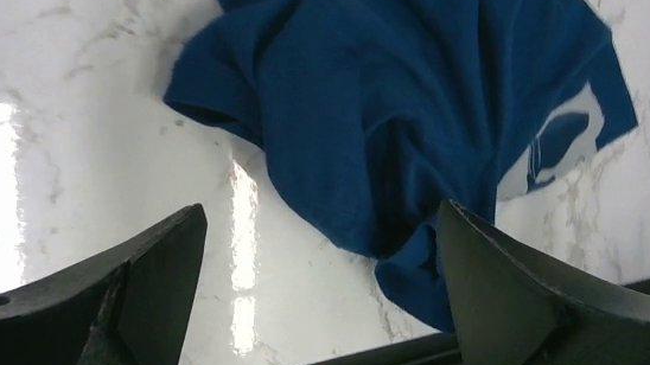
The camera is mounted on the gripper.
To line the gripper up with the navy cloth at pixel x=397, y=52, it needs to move 51 millimetres right.
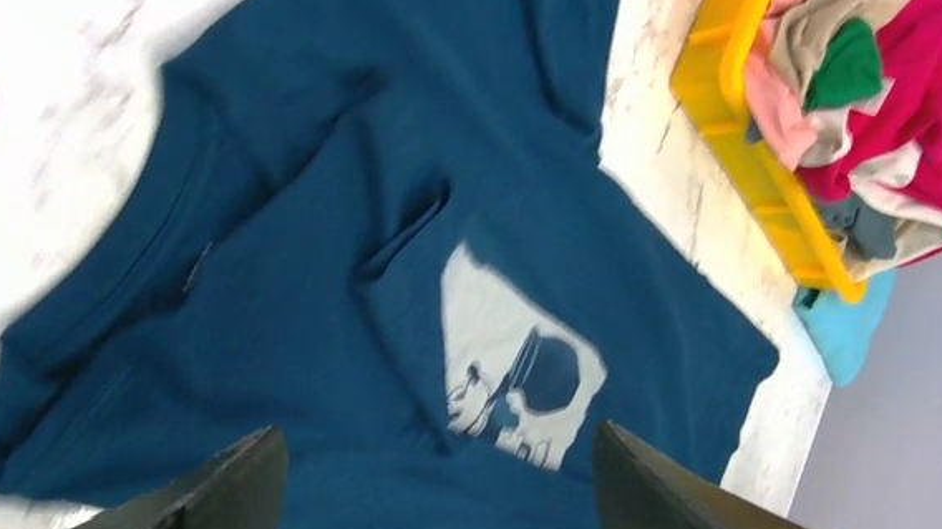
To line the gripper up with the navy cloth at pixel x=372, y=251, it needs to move 36 millimetres left.
